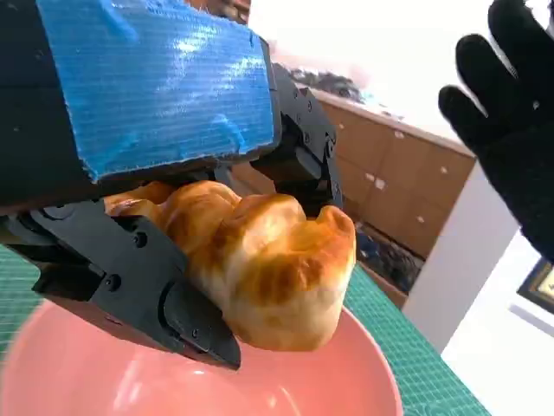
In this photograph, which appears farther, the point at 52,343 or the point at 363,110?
the point at 363,110

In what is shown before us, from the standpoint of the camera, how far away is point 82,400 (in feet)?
0.596

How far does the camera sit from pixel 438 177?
60.67 inches

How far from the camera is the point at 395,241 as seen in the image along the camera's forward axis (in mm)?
1709

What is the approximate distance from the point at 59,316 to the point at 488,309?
0.930 metres

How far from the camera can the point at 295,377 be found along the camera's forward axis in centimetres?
25.0

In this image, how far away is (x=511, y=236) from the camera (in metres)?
0.715

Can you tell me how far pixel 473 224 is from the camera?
78.2 cm

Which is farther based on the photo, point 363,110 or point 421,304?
point 363,110

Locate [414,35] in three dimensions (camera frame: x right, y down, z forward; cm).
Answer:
(77.1, -97.0, 187.6)

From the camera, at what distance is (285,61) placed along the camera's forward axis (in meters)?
2.756

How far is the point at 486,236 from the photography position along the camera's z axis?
75.7 cm

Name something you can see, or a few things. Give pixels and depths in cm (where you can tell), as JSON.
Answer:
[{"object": "pink bowl", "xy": [286, 381], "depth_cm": 25.1}, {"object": "bread", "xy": [269, 269]}]

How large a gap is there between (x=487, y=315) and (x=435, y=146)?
0.929 m

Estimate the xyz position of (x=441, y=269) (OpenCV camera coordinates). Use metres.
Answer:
(0.418, 0.151, 0.855)

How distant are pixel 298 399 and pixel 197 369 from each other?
0.078 m

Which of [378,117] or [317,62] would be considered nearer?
[378,117]

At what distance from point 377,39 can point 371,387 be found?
2272 millimetres
